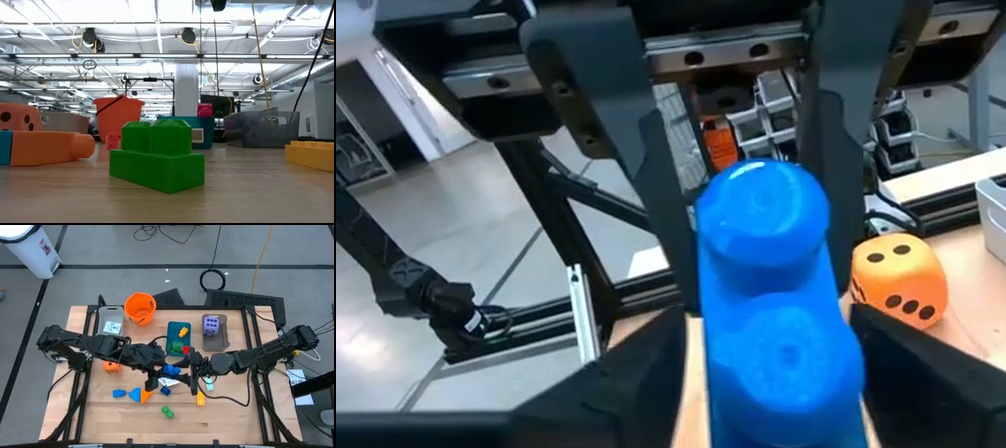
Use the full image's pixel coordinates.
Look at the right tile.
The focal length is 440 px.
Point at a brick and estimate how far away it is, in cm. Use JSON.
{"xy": [776, 326], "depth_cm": 7.7}
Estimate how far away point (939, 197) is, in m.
0.620
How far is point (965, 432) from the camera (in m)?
0.062
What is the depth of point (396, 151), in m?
4.940
